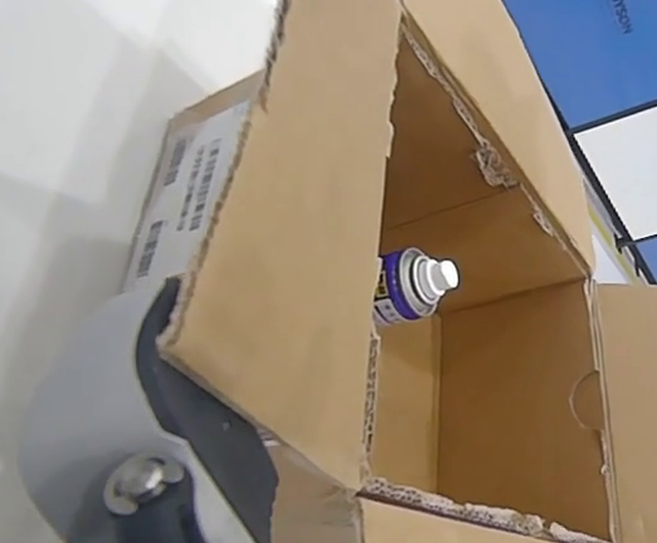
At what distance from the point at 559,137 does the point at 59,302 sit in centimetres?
38.2

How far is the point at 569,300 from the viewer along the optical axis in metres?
0.503

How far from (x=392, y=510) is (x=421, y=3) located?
0.842 ft

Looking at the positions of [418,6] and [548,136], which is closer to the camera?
[418,6]

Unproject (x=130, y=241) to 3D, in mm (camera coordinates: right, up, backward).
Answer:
(-103, 16, -359)

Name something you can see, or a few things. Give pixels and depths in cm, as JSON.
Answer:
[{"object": "can", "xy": [413, 282], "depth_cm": 38.2}]

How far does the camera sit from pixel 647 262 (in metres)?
4.233

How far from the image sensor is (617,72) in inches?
111.24

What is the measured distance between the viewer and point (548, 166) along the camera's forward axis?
0.449 metres

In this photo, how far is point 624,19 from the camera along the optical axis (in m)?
2.552

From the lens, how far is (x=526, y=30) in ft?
8.913

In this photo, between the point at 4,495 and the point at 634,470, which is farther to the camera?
the point at 634,470

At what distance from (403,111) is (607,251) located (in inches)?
150.24

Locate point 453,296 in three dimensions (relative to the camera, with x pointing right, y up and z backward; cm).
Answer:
(11.4, -2.3, -55.2)

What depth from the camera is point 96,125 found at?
1.181 ft

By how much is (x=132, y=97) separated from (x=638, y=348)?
1.342 feet

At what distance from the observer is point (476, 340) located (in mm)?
556

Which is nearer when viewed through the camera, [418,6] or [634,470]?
[418,6]
